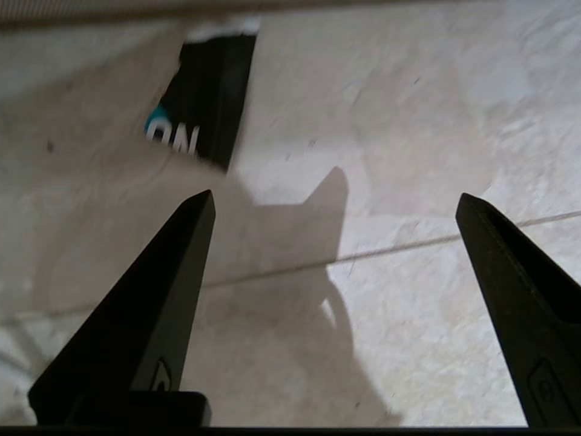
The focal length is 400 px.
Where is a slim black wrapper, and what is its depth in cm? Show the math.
Position in the image: (194, 120)
Endpoints: (185, 153), (215, 37)
Span in pixels = √((215 - 185)² + (153 - 37)²) = 120 px
Physical span ≈ 5.3 cm
Distance = focal length × physical span / span in pixels = 400 × 5.3 / 120 = 17.7 cm
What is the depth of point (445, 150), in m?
0.207
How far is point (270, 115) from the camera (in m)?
0.187
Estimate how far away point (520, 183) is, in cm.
21.7
